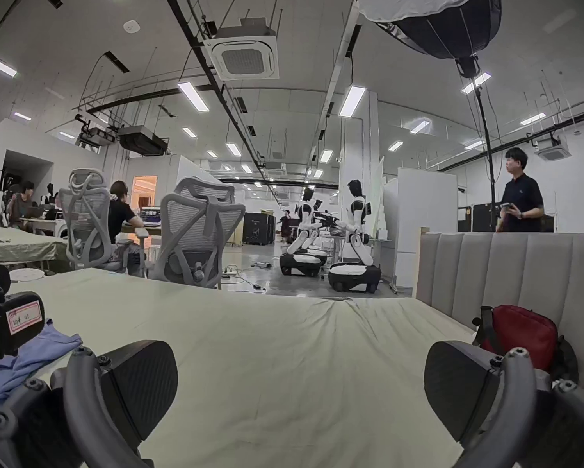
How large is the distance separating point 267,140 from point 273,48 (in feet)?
18.11

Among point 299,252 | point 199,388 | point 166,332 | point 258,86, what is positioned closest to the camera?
point 199,388

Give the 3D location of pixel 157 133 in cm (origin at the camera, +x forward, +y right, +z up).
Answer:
(626.1, -465.4, 341.2)

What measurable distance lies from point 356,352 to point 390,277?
2.79m

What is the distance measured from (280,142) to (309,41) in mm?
4259

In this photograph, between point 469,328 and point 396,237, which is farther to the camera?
point 396,237

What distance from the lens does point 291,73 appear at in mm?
4855

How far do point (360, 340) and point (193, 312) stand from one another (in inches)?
22.66

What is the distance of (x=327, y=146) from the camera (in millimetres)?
6923

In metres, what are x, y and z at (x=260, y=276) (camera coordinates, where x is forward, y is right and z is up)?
(3.446, -0.505, -0.670)

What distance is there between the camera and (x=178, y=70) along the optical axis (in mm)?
4073

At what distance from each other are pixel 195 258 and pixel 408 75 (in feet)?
20.43

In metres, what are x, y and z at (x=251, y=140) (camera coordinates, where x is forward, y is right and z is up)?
(7.755, -1.517, 3.453)

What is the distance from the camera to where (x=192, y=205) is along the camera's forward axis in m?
1.06

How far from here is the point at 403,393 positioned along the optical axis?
0.34 meters

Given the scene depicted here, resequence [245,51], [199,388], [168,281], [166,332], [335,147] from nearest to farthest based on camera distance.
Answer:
[199,388] < [166,332] < [168,281] < [245,51] < [335,147]

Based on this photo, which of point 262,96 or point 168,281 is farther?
point 262,96

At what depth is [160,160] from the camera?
6.20m

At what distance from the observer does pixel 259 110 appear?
21.266ft

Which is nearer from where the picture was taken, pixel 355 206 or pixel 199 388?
pixel 199 388

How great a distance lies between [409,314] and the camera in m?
0.78

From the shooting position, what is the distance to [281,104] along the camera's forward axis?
6.22 m

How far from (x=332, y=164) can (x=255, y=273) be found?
5.18m
